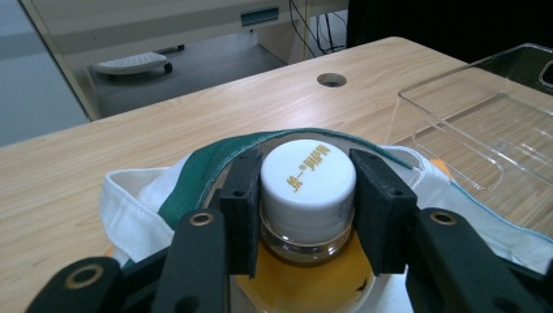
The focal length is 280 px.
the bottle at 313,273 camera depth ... 3.3 inches
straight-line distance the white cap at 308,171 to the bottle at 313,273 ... 1.2 inches
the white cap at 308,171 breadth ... 1.0 inches
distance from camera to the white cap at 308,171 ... 3.3 inches
